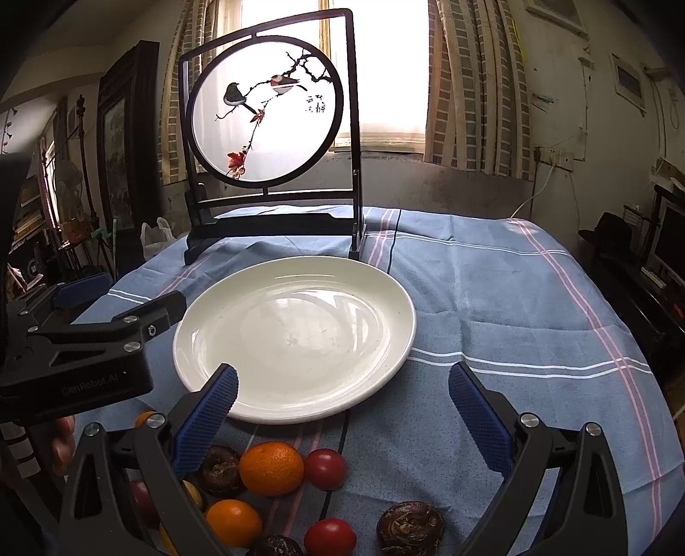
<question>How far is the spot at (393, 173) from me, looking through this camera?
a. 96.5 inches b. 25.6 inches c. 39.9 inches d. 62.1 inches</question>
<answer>c. 39.9 inches</answer>
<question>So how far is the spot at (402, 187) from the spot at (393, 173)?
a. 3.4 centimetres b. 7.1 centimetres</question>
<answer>b. 7.1 centimetres</answer>
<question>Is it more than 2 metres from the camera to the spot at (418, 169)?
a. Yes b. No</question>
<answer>b. No</answer>
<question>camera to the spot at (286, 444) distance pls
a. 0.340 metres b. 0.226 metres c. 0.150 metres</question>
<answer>c. 0.150 metres</answer>
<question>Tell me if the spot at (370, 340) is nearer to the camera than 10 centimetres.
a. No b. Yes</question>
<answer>a. No</answer>
